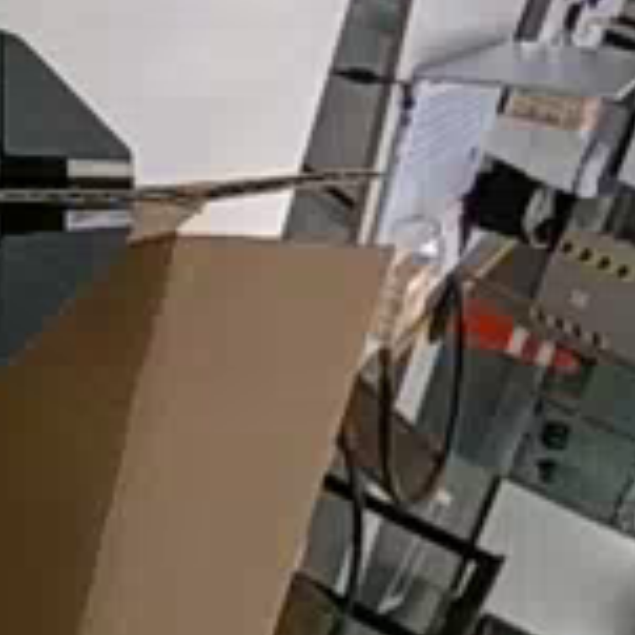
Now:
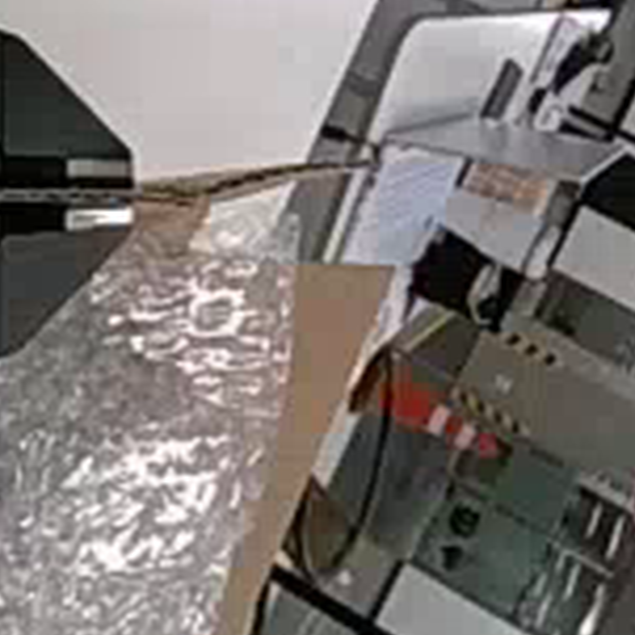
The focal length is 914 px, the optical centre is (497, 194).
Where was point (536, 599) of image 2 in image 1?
[633, 502]
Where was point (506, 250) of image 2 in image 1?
[556, 172]
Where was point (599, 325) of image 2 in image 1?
out of view
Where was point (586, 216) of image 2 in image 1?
out of view
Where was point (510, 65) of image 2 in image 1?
out of view
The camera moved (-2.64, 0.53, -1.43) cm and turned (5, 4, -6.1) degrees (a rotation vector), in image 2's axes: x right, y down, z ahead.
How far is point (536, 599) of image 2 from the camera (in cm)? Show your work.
In image 1: (633, 502)
Lens distortion: small
With the camera's turn undone = (633, 502) rotated by (-5, -4, 6.1) degrees = (533, 601)
Parallax in x = 533 - 536 = -3 px, too small to triangulate
Depth ≈ 1084.0 cm
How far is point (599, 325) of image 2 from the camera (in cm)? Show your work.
In image 1: out of view, so can't triangulate
Depth ≈ 1087.6 cm
